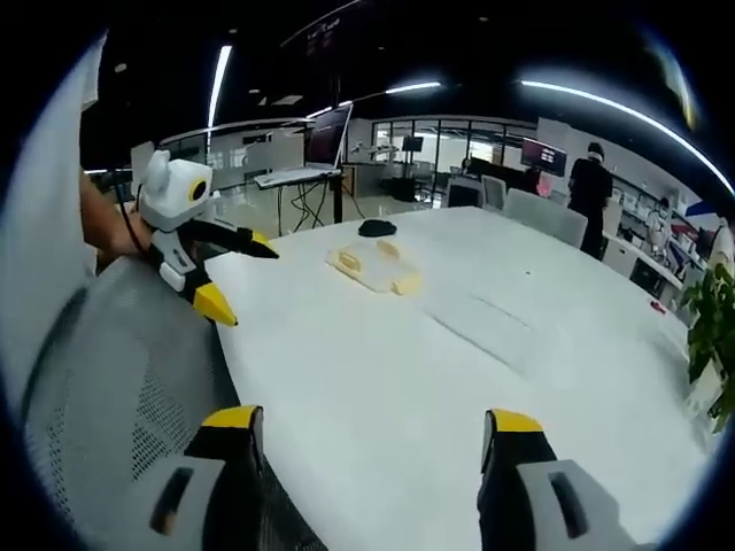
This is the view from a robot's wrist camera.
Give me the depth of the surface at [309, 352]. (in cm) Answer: 27.3 cm.
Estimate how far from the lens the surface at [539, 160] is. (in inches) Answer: 83.2 in.
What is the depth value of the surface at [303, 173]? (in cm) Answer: 72.4 cm.
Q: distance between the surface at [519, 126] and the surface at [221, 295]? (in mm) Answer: 5090 mm.
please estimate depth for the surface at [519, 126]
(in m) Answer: 3.030 m.
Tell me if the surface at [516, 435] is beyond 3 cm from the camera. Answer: Yes.
